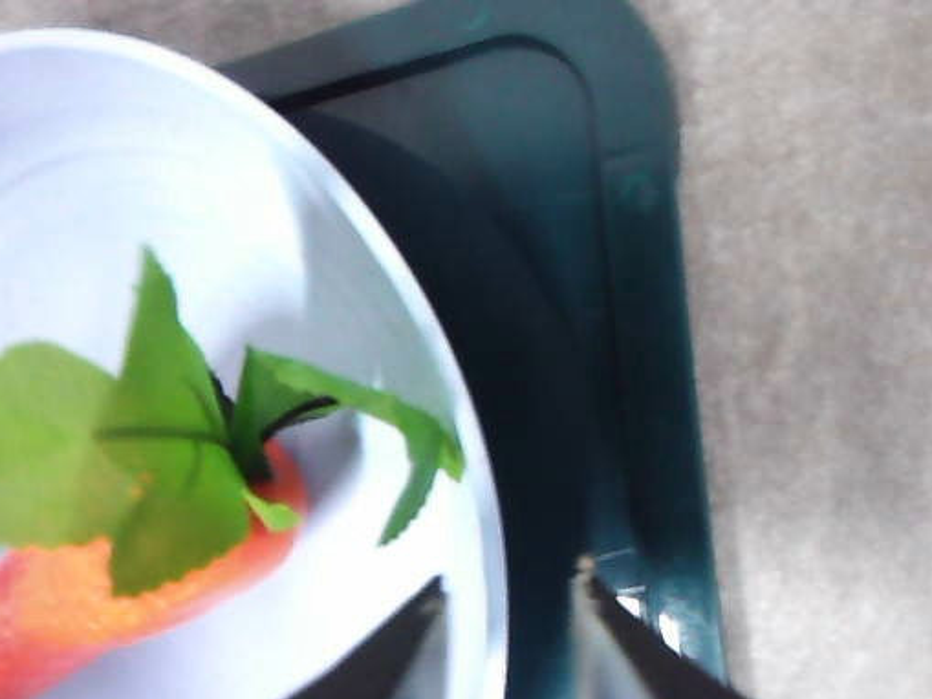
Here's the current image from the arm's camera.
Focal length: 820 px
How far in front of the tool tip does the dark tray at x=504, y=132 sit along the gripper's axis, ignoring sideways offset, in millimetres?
Around 48 millimetres.
